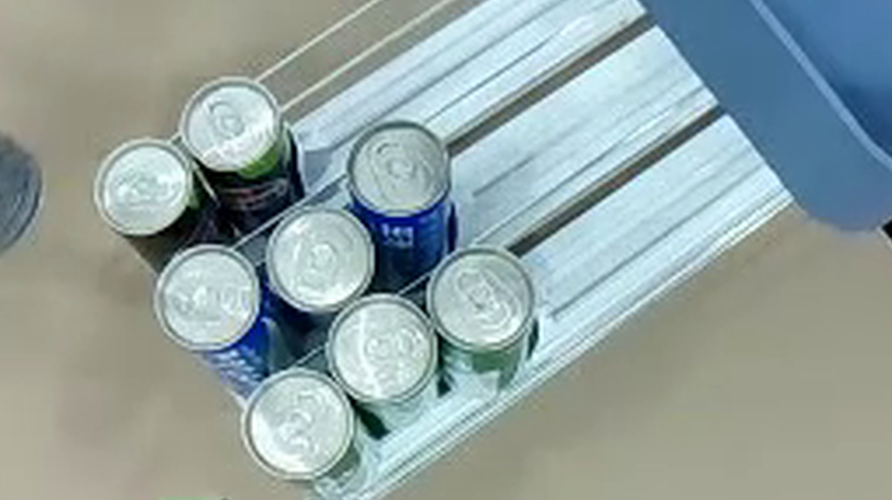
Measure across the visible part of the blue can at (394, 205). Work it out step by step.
Actual span ≈ 4.8 cm
Opposite edges: (353, 209), (451, 201)
Apparent span = √((451 − 353)² + (209 − 201)²) = 98 px
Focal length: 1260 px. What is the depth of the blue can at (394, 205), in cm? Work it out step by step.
Depth = focal length × actual span / apparent span = 1260 × 4.8 / 98 = 61.7 cm
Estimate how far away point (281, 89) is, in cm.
77.2
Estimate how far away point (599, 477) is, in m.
0.708
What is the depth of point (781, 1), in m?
0.542
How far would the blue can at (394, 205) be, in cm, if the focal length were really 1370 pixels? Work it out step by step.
Depth = focal length × actual span / apparent span = 1370 × 4.8 / 98 = 67.1 cm
